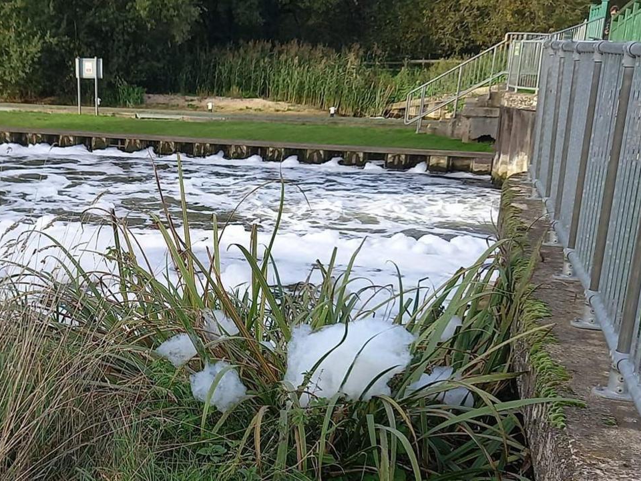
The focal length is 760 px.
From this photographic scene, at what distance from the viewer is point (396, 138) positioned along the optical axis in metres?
13.6

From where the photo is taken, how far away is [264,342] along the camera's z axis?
283 centimetres

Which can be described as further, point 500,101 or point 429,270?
point 500,101

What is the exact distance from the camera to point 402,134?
14069mm

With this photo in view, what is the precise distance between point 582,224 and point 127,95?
19025 millimetres

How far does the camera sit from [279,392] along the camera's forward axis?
95.0 inches

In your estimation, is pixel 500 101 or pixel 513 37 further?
pixel 513 37

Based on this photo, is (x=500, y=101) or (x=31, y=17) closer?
(x=500, y=101)

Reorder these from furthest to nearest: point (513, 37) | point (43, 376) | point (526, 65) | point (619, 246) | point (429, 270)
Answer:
point (513, 37) > point (526, 65) > point (429, 270) > point (43, 376) > point (619, 246)

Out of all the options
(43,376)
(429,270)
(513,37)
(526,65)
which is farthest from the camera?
(513,37)

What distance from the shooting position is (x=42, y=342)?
2433 mm

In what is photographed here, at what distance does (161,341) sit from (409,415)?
94 centimetres

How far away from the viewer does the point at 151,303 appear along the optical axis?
2.75m

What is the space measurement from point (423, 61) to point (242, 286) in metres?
18.0

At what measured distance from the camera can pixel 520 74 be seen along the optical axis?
1263 centimetres

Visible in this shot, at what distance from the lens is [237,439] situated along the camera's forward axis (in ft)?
7.94

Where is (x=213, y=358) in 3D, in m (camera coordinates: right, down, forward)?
(-0.35, 0.39, 2.49)

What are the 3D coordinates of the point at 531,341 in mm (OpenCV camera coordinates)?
(594, 284, 2166)

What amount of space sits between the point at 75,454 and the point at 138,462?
28 centimetres

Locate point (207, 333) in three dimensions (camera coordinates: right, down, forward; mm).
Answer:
(-388, 317, 2612)

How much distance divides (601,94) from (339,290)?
1.10 metres

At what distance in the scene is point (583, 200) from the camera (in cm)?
257

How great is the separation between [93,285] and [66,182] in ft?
28.2
